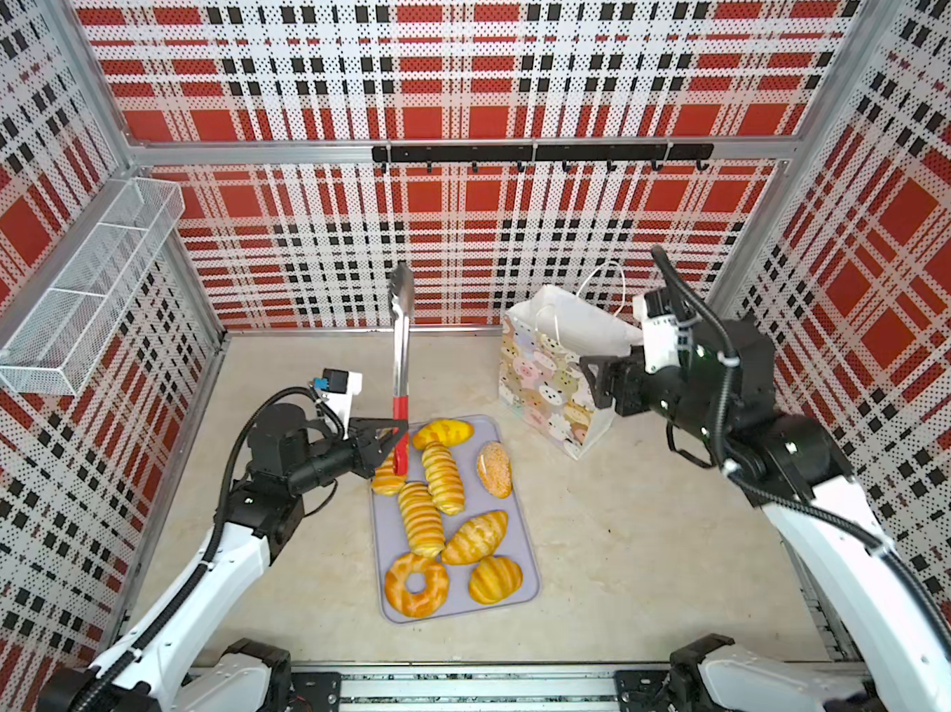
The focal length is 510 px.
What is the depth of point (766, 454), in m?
0.439
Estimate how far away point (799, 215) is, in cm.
94.5
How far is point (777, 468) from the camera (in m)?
0.434
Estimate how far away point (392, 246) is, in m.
1.102
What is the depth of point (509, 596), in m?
0.832
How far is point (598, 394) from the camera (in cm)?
61.2
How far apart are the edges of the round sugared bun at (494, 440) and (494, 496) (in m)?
0.103
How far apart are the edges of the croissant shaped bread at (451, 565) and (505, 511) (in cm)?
13.2
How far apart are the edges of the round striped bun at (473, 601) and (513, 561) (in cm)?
8.9
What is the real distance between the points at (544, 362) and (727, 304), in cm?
55.3
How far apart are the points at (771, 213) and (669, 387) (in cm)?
66.4
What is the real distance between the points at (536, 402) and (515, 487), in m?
0.167
